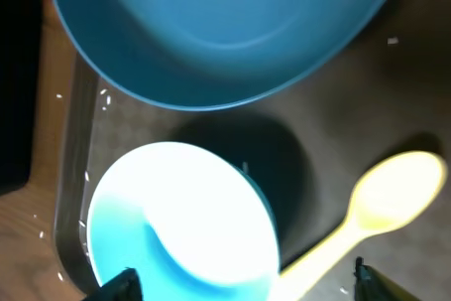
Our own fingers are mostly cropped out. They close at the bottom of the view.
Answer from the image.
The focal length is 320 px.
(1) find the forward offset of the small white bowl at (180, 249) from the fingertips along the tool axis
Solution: 10.9 cm.
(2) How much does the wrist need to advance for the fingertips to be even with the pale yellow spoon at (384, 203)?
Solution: 8.0 cm.
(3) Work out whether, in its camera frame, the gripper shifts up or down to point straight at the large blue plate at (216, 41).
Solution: Up.
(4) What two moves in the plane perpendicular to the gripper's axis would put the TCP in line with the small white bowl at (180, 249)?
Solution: Left by 4.3 cm, down by 6.6 cm.
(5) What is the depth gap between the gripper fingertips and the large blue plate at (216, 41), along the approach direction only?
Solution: 14.9 cm.
